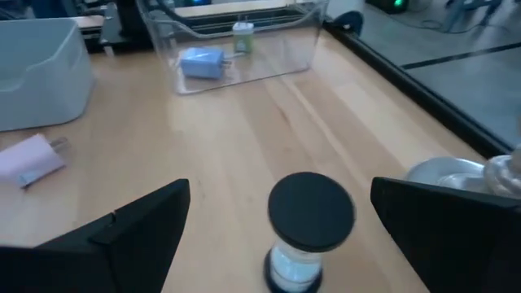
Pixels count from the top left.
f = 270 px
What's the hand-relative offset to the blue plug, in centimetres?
9.3 to the left, then 3.7 up, then 29.2 forward

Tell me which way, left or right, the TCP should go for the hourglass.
right

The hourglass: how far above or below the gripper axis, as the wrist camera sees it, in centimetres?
2.7 down

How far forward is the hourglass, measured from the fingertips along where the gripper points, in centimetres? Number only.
1.7

